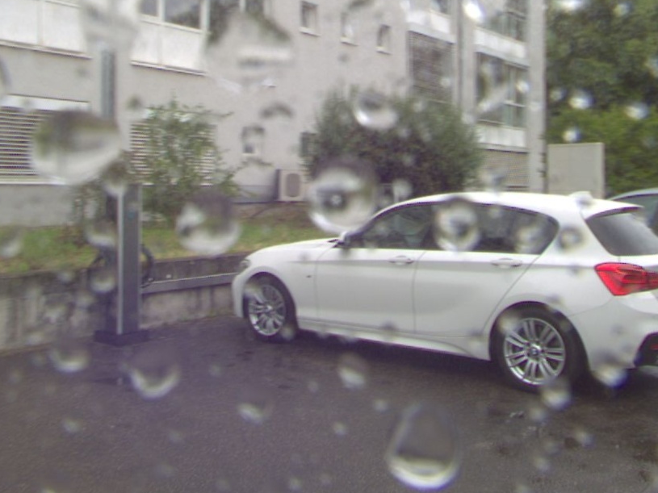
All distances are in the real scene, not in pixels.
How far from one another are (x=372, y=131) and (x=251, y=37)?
6.66 meters

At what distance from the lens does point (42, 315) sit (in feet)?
23.5

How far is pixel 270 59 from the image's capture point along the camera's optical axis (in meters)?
18.1

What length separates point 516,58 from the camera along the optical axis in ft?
93.7

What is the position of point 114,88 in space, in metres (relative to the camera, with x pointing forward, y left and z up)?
(14.21, 3.96, 2.80)

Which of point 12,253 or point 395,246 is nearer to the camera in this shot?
point 395,246

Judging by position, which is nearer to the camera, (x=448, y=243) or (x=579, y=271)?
(x=579, y=271)

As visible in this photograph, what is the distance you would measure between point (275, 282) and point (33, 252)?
2788 mm

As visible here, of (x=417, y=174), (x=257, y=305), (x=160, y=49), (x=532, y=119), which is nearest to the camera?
(x=257, y=305)

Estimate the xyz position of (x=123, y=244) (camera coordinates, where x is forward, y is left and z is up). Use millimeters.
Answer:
(7292, 1914, 16)

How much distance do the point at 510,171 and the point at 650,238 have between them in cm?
2340

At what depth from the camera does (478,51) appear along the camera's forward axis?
2624 cm

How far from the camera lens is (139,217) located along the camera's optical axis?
7.38m

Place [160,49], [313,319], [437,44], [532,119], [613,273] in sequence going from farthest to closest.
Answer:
[532,119] → [437,44] → [160,49] → [313,319] → [613,273]

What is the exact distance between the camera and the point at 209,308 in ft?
29.3

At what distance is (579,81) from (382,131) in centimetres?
2670

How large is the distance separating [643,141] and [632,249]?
20101mm

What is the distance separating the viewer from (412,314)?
6.63 meters

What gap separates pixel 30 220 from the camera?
43.0ft

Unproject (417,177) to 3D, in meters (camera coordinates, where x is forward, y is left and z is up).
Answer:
(14.18, -1.56, 1.20)

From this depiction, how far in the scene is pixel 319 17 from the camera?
63.3 ft

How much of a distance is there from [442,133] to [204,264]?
22.6 feet

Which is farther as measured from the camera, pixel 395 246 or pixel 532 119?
pixel 532 119
